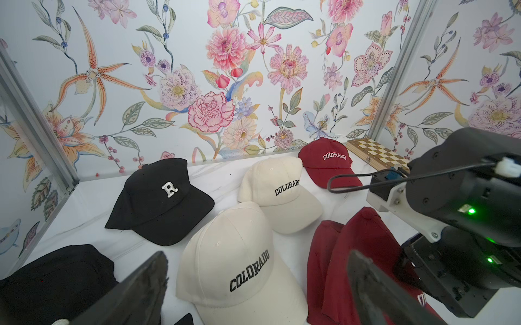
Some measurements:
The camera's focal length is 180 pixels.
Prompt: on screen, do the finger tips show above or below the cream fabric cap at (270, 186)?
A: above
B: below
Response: B

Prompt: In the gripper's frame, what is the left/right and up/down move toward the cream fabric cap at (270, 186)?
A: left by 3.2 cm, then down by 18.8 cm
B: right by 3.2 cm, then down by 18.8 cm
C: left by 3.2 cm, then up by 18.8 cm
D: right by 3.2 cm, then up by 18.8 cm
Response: B

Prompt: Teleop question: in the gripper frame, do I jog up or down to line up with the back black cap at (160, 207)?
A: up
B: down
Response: B

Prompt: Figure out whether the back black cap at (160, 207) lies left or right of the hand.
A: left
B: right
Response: A

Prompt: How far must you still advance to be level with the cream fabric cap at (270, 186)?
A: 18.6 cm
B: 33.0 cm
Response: B

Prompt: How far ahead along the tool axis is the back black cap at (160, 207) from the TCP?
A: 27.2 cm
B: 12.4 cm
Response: A

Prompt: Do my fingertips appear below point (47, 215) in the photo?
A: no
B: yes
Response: B

